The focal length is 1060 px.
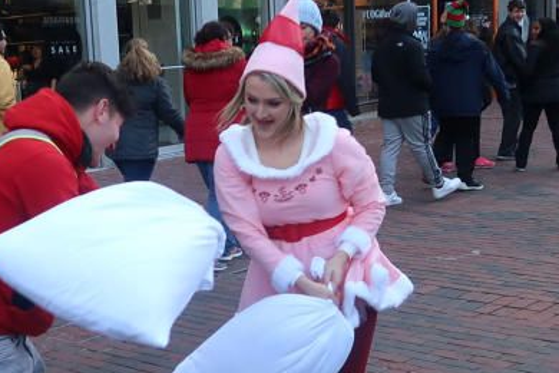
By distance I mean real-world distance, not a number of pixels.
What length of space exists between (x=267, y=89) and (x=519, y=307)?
144 inches

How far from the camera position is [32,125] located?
9.27 ft

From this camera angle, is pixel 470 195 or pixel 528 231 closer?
pixel 528 231

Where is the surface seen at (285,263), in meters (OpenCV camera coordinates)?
(0.02, 0.25, 3.51)

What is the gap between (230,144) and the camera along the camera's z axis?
3700 millimetres

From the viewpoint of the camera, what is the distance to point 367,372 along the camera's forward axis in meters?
5.52

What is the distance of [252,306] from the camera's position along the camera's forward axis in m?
3.30

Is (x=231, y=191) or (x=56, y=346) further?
(x=56, y=346)

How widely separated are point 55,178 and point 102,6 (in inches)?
445

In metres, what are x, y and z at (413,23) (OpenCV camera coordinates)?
(1.23, -1.52, 10.32)

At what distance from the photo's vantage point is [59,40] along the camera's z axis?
44.2ft

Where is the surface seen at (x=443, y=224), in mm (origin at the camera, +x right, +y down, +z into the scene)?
(1414, 338, 9593)

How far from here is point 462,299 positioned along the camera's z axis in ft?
23.0

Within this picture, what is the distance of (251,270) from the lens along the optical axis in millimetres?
3812

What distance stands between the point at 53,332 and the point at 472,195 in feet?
18.8

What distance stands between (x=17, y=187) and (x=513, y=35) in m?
10.4

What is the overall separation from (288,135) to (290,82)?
0.60 feet

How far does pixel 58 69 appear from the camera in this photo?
1340cm

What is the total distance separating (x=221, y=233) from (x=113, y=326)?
48 cm

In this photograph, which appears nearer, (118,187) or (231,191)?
(118,187)

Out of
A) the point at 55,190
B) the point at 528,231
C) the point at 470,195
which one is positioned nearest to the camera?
the point at 55,190

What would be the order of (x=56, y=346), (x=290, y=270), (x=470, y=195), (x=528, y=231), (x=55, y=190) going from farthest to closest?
1. (x=470, y=195)
2. (x=528, y=231)
3. (x=56, y=346)
4. (x=290, y=270)
5. (x=55, y=190)

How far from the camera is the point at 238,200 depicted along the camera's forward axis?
3634 mm
